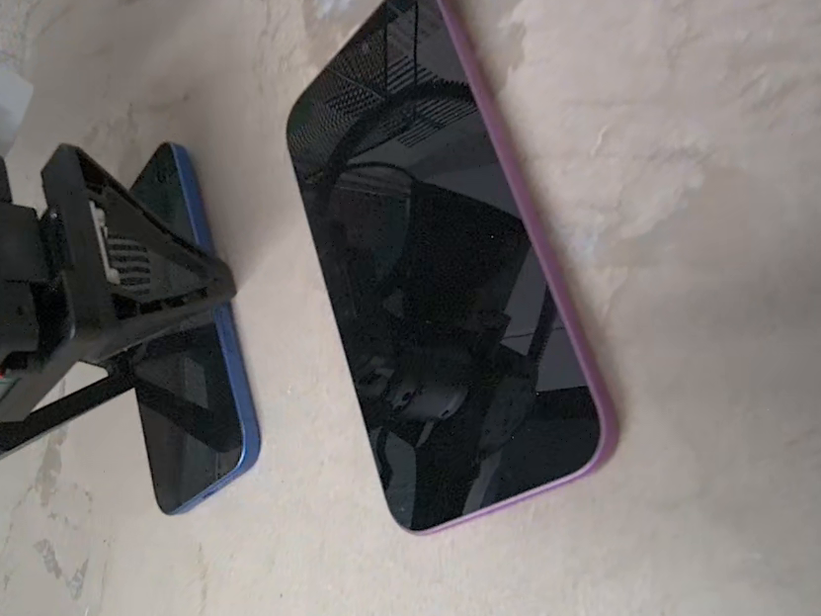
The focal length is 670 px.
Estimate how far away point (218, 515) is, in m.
0.277
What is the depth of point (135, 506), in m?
0.325
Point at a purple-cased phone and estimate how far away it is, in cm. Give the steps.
Pixel: (481, 395)
Endpoints: (355, 33), (516, 503)
Apparent size = √((516 − 355)² + (503 − 33)²) = 497 px
Physical size ≈ 15.0 cm
Depth = focal length × physical size ÷ apparent size = 670 × 15.0 ÷ 497 = 20.2 cm
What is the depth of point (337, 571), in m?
0.227
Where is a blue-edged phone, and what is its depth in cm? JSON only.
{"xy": [192, 378], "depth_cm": 28.6}
